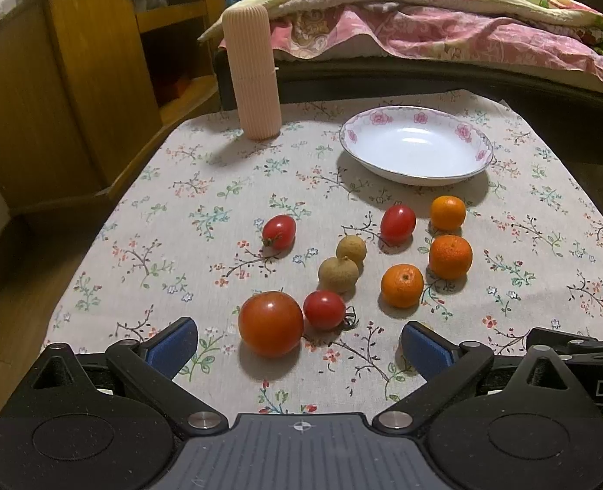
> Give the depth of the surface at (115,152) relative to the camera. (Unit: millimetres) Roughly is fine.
690 millimeters
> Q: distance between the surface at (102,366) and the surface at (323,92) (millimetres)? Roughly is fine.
512 millimeters
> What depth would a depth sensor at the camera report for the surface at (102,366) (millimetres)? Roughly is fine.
79 millimeters
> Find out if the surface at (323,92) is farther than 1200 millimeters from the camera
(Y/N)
N
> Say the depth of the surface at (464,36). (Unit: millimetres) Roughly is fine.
400 millimeters
